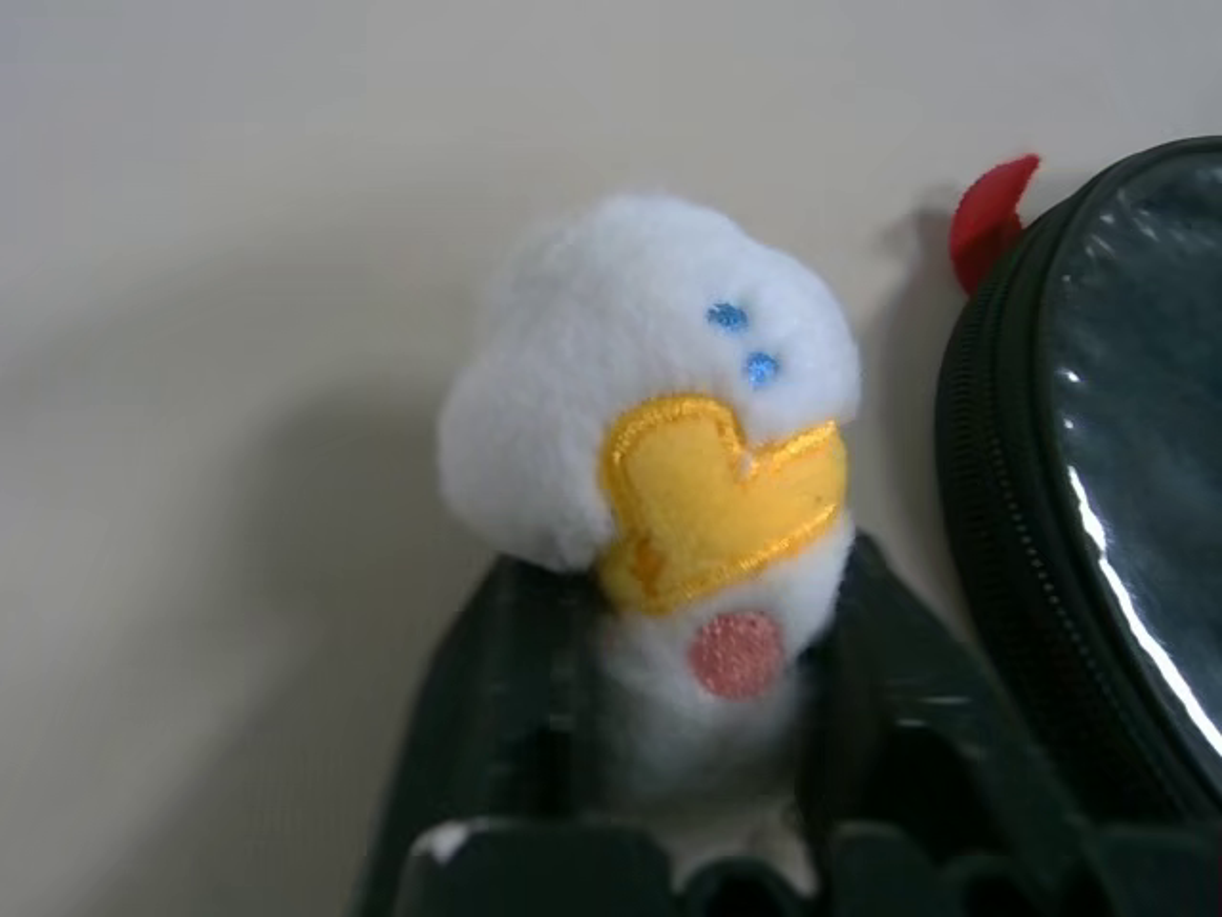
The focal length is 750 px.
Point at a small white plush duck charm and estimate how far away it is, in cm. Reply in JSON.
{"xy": [659, 461], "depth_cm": 6.7}
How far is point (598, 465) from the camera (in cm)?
6.8
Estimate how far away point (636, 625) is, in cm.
6.9
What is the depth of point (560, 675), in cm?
6.3
